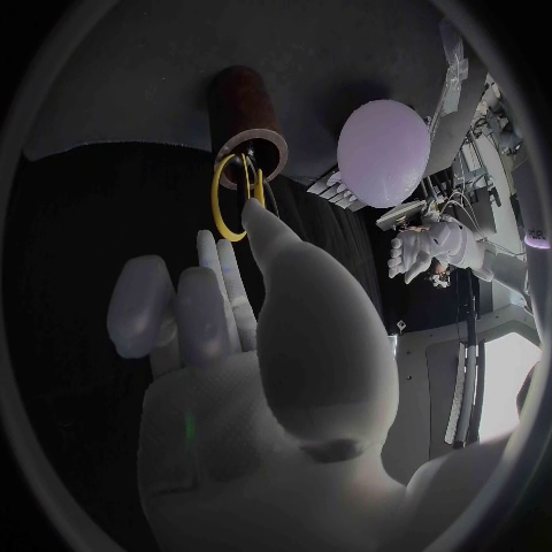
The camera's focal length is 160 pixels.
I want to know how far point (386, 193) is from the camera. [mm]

About 204 mm

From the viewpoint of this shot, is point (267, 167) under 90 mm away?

No

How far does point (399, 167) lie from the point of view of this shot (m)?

About 0.163 m

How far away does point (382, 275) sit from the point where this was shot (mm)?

About 2397 mm

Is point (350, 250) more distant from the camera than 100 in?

No

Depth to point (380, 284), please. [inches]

About 96.1 in

